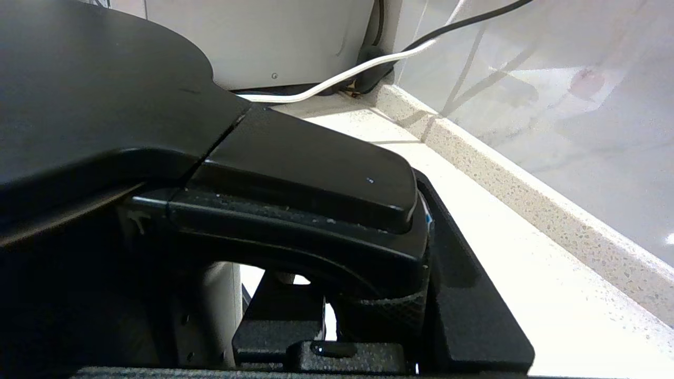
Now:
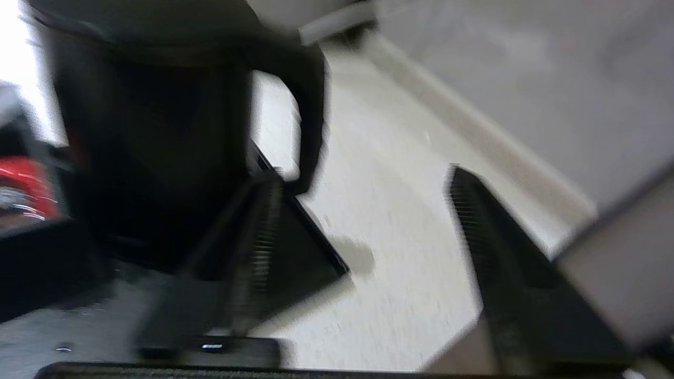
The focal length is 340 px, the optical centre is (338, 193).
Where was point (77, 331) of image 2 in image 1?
out of view
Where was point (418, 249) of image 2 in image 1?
out of view
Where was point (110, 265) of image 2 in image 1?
out of view
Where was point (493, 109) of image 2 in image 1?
[560, 172]
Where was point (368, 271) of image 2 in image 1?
out of view
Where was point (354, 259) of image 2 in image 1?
out of view
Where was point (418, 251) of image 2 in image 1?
out of view
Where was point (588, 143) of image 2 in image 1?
out of view
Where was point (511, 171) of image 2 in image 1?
[597, 258]
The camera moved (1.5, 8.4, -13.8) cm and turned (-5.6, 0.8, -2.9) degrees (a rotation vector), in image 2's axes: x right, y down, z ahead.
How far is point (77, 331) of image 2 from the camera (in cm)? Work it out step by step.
Match in image 1: out of view, so can't triangulate
Depth by eye ≈ 22.2 cm
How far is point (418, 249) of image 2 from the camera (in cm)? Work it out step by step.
Match in image 1: out of view, so can't triangulate
Depth by eye ≈ 38.1 cm
